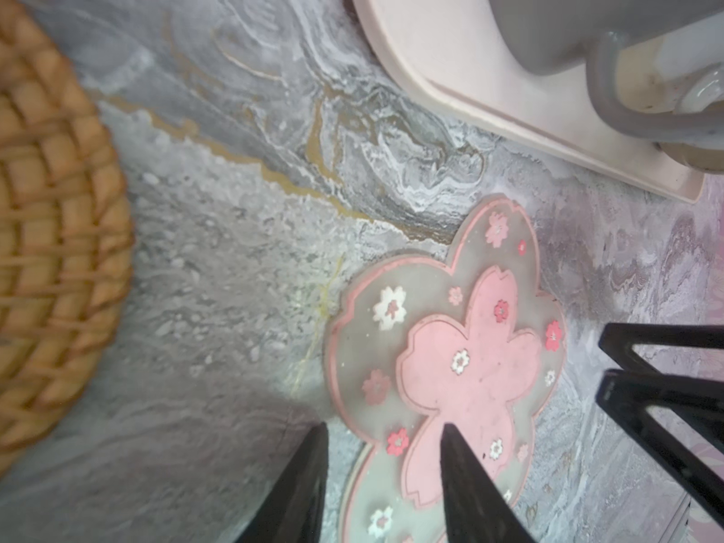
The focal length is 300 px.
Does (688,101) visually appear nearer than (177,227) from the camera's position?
No

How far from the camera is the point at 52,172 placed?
2.37 inches

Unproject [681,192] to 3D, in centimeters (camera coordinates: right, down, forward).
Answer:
(30.1, -6.9, 26.3)

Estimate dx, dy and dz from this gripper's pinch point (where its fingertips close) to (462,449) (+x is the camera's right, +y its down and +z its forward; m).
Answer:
(0.020, -0.006, -0.016)

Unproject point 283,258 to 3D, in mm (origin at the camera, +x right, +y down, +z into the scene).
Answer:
(-22, -4, 88)

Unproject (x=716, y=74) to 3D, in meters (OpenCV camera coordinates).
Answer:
(0.157, -0.082, 0.122)

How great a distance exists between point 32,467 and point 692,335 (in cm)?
24.4

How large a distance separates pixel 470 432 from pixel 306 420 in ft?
0.280

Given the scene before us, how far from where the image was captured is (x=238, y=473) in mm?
88

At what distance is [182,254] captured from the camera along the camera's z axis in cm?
7.6

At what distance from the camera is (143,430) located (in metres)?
0.076

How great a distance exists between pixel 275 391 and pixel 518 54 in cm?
15.1

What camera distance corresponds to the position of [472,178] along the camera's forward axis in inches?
4.84

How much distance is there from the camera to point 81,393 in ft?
0.229

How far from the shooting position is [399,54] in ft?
0.265

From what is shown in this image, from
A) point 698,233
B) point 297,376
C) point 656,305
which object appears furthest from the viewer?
point 698,233

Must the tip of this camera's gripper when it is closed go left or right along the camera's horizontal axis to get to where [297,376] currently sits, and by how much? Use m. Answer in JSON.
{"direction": "left", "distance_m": 0.026}

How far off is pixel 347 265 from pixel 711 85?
0.593 feet

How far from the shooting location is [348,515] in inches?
4.29

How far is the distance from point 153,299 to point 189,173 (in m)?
0.028

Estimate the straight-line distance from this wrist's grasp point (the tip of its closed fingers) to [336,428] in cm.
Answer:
1.7

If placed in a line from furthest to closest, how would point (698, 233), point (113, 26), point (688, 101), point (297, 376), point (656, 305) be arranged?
point (698, 233), point (656, 305), point (688, 101), point (297, 376), point (113, 26)

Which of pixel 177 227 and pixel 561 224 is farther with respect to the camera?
pixel 561 224

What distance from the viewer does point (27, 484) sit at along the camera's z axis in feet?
0.221

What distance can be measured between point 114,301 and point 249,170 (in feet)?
0.129

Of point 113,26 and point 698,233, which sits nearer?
point 113,26

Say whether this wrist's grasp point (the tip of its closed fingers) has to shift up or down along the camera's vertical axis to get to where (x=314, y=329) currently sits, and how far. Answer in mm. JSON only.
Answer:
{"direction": "up", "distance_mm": 33}
